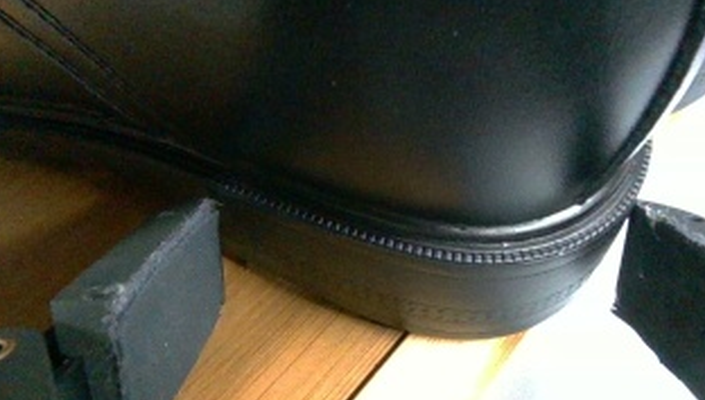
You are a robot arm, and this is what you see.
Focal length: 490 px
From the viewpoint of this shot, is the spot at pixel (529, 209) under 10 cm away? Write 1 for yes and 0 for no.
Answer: 1
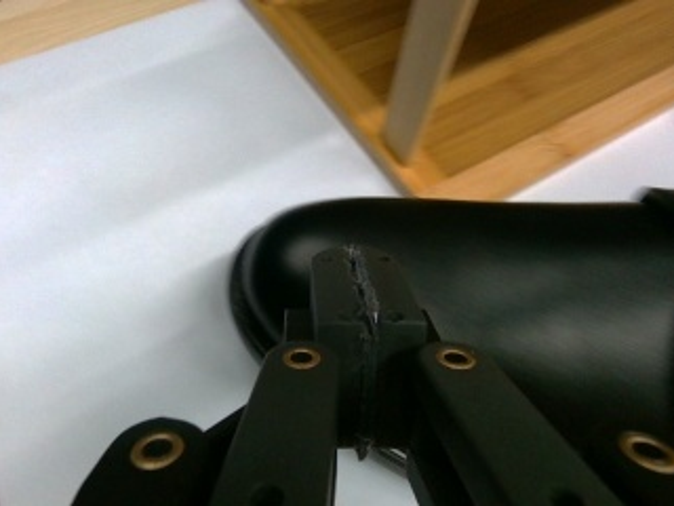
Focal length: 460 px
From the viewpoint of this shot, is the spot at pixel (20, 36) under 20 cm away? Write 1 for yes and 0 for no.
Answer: 0
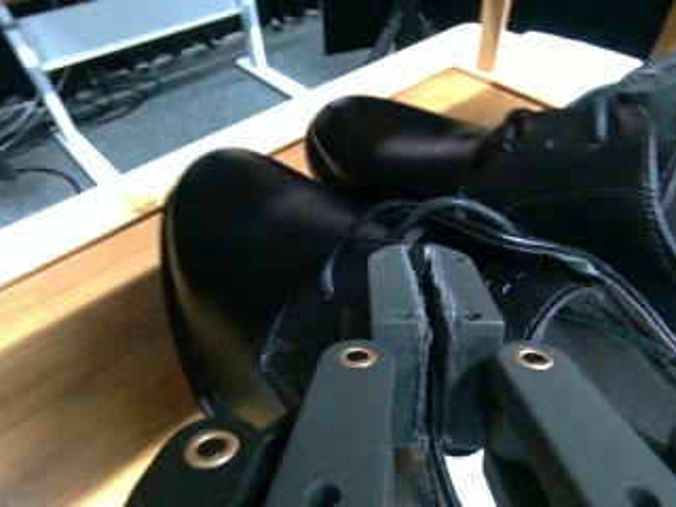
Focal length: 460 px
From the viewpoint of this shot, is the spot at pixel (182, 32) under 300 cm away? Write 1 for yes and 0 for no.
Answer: 1
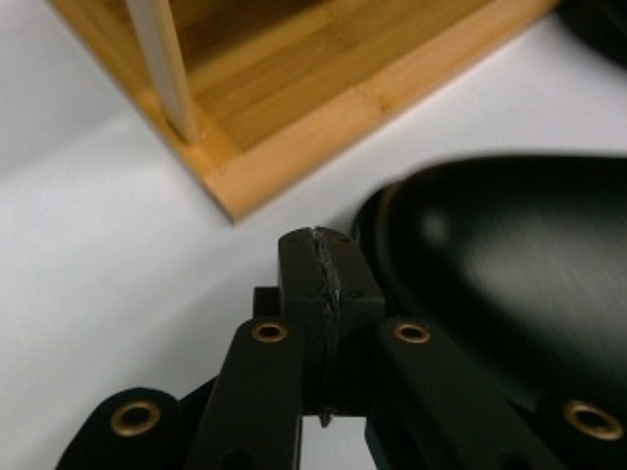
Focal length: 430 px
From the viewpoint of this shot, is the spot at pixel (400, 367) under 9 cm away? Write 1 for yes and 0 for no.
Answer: 1
